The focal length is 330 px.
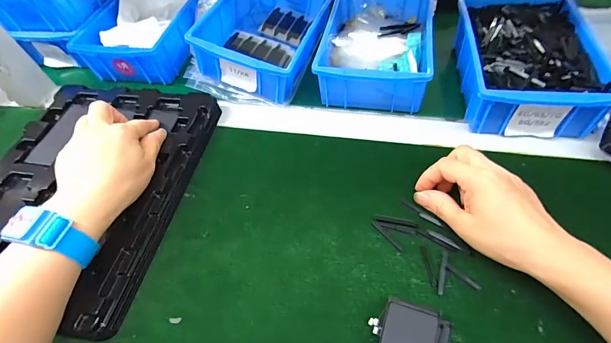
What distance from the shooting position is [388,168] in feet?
1.174

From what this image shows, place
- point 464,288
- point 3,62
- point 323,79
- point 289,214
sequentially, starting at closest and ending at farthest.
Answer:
point 464,288 → point 289,214 → point 323,79 → point 3,62

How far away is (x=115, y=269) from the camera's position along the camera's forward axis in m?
0.301

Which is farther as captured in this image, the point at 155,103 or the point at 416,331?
the point at 155,103

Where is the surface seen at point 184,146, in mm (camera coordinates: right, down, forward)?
(-135, -28, 380)

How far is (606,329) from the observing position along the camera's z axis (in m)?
0.229

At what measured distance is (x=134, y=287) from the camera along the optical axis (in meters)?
0.309

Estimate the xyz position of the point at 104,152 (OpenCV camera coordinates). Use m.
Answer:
(-0.181, -0.018, 0.307)

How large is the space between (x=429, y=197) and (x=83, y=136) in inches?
13.09

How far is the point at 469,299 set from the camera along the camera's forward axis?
275 millimetres

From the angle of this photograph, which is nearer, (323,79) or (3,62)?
(323,79)

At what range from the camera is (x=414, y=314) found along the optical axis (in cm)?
26.0

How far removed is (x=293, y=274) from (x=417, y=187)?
0.484 ft

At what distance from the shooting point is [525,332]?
10.10 inches

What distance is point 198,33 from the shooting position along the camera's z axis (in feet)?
1.358

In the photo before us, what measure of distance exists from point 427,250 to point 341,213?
8.7 centimetres

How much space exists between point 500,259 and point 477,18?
312mm

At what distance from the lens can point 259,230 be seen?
335mm

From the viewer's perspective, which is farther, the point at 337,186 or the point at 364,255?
the point at 337,186

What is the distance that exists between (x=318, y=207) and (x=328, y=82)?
0.505 ft

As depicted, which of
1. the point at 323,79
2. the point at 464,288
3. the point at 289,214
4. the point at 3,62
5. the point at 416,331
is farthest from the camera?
the point at 3,62

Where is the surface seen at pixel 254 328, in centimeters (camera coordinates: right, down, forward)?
(-4.2, 13.0, 28.1)

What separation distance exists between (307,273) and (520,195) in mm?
190
